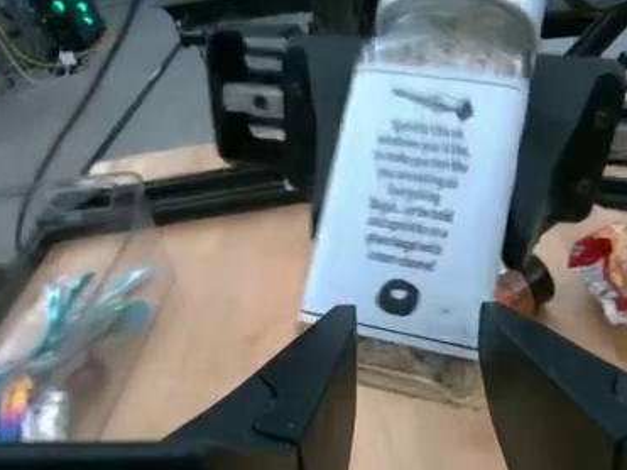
The actual distance between the surface at (266, 347) and the surface at (73, 36) is close to 452.1 cm.
Measured from the camera, the closer of the surface at (73, 36) and the surface at (387, 196) is the surface at (387, 196).
Straight-line distance, the surface at (4, 367) to the surface at (394, 296): 46.2 cm.
Along the camera's viewing axis, the surface at (376, 416) is 37.3 cm out.
Going straight from the surface at (511, 71) to the surface at (387, 196) covers 4.0 cm.
In this image, the depth of the surface at (511, 71) is roughly 11.9 cm.
Measured from the camera, the surface at (394, 296) is 11.6 cm away.
The distance between the lens and the surface at (266, 347) is 44.8 cm.
